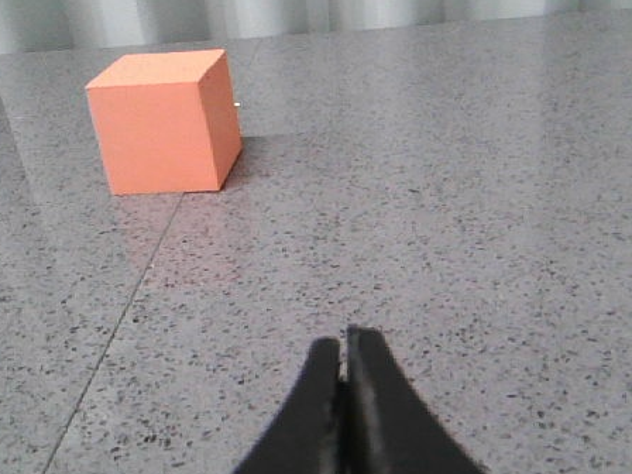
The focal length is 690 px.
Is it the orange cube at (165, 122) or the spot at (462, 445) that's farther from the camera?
The orange cube at (165, 122)
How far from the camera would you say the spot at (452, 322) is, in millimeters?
263 mm
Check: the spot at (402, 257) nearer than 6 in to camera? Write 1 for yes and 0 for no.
0
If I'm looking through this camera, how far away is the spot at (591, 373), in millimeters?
233 mm
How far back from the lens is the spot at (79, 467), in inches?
8.7 in
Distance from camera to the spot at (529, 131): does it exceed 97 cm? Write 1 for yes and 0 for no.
0
